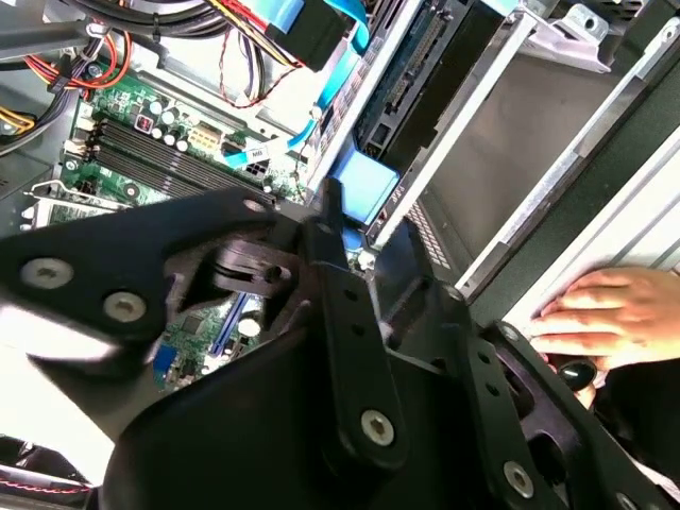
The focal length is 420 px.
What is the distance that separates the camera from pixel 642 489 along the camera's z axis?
8.4cm

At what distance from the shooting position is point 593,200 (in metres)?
0.164

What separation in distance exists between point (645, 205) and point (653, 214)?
14 millimetres

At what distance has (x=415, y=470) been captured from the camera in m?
0.069

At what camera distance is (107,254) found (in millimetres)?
73

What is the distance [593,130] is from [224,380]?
0.158 m

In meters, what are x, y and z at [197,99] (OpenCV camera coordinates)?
(-0.099, -0.107, 0.292)

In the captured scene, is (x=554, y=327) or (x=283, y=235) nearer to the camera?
(x=283, y=235)

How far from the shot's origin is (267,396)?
0.069m

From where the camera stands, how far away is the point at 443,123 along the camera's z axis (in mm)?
167

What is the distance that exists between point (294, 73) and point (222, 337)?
237 millimetres

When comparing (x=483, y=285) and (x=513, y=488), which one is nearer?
(x=513, y=488)

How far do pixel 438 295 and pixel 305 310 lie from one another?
46mm

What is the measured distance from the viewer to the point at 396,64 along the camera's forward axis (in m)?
0.161

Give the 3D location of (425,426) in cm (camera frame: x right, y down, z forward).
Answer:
(1.6, 3.3, 7.8)

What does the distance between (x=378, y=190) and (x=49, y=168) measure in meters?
0.275

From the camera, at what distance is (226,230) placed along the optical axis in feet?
0.315

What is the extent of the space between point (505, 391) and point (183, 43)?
0.289m

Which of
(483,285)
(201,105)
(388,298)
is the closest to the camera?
(388,298)

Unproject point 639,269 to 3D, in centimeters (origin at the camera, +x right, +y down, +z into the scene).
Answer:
(27.7, 1.5, 38.3)

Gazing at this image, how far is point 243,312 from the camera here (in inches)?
14.87

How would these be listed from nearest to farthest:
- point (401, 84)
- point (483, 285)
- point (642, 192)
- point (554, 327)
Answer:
point (401, 84)
point (483, 285)
point (642, 192)
point (554, 327)

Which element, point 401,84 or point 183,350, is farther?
point 183,350
